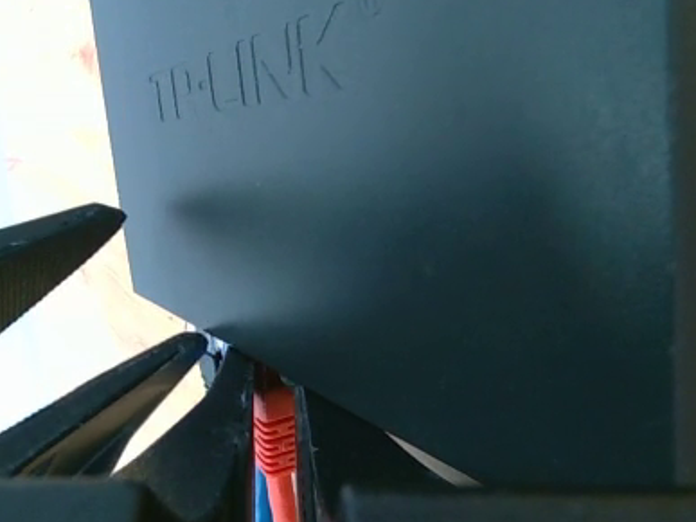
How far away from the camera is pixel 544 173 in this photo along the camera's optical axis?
62 millimetres

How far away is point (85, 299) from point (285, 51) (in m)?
0.33

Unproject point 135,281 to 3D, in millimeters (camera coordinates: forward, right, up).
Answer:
(179, -56, -5)

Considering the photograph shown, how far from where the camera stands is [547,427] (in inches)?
2.65

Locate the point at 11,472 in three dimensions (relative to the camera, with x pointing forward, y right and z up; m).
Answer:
(0.114, -0.058, -0.036)

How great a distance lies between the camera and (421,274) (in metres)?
0.08

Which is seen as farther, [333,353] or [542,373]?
[333,353]

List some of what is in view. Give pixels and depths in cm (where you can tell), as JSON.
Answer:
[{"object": "switch", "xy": [439, 103], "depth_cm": 7.1}, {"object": "red plug", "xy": [274, 441]}]

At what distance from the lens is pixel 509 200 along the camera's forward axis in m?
0.07

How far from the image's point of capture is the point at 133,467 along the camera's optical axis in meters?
0.08

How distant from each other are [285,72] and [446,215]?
35 mm

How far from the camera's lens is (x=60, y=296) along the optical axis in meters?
0.47

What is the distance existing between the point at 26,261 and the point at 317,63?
0.09m

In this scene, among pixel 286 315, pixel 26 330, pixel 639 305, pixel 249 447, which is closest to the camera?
pixel 639 305

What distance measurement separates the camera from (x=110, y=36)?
159 mm

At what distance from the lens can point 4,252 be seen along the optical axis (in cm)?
13.6

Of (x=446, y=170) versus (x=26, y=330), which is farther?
(x=26, y=330)
